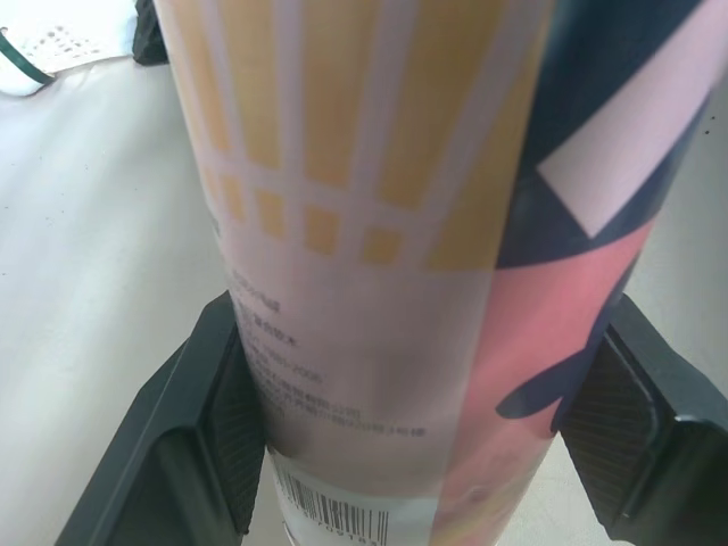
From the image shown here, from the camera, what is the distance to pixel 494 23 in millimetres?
38

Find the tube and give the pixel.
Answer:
(387, 228)

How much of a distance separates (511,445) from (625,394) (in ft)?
0.056

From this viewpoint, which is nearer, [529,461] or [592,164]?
[592,164]

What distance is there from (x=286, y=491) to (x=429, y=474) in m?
0.030

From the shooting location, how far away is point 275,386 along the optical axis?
6.1 cm

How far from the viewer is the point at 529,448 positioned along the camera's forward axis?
6.5cm

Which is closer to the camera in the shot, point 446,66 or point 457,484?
point 446,66

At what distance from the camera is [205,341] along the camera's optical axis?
66mm

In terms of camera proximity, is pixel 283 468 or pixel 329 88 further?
pixel 283 468

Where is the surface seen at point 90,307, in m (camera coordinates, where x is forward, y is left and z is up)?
(0.168, 0.105, -0.013)

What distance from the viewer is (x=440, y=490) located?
0.062m

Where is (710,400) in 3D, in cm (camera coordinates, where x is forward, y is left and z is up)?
(5.6, -4.4, -1.6)

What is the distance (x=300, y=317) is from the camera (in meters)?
0.052

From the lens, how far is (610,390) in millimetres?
63

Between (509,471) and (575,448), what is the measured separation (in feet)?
0.051

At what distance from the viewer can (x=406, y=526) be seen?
0.067 metres
